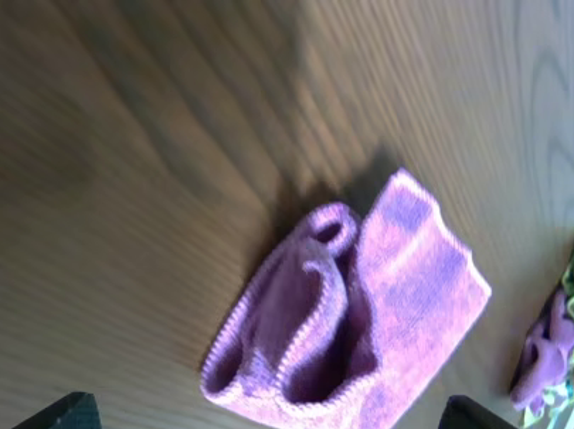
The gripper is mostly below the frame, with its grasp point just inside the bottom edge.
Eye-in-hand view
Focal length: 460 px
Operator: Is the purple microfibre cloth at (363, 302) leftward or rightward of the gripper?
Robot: Right.
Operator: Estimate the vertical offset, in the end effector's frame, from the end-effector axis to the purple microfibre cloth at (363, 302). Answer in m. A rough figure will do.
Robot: Down: 0.03 m.
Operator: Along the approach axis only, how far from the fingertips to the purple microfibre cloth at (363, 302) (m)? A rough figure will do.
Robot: Roughly 0.09 m.
